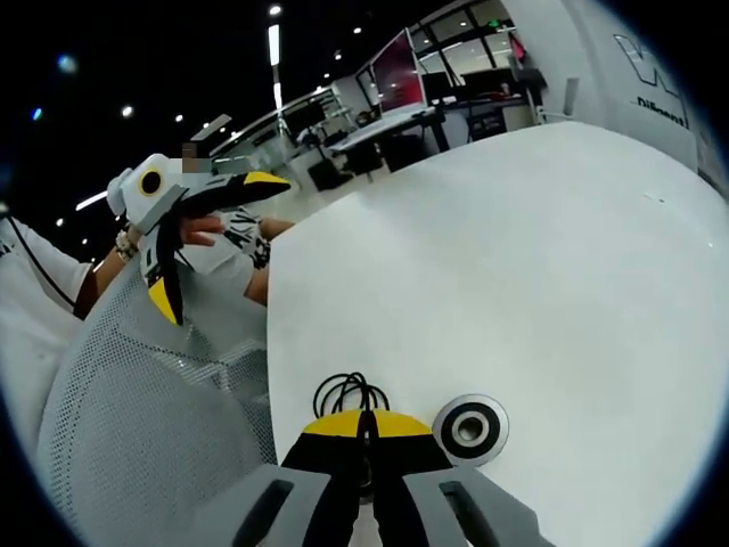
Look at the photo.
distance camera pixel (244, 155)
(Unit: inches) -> ~153.2 in
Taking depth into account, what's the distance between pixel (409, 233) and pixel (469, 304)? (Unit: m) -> ~0.139 m
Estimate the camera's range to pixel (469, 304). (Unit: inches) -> ~7.1 in
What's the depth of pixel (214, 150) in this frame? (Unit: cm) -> ~363.8 cm
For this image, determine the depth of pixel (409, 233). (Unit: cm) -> ~28.9 cm
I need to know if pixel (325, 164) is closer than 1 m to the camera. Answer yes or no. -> no
